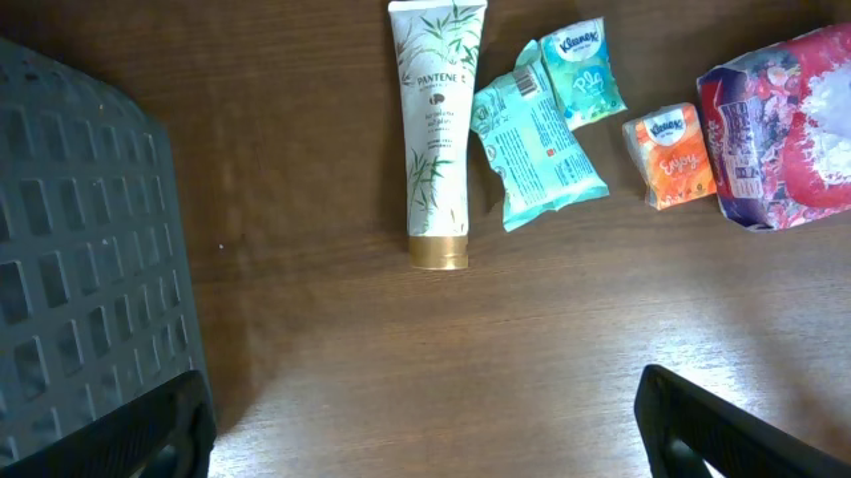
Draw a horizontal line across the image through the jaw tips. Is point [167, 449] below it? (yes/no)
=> yes
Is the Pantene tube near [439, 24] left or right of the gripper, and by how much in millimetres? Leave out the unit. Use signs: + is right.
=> +10
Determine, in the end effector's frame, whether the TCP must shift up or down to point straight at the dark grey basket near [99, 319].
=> down
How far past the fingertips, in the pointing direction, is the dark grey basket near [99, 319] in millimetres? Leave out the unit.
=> 127
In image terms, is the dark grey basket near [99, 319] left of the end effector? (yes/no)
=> yes
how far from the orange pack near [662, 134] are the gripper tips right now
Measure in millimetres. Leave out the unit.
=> 327
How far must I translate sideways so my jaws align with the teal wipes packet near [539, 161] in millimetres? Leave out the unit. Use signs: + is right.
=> +86
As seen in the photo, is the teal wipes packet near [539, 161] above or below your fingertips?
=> above
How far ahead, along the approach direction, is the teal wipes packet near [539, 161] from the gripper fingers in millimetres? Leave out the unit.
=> 250
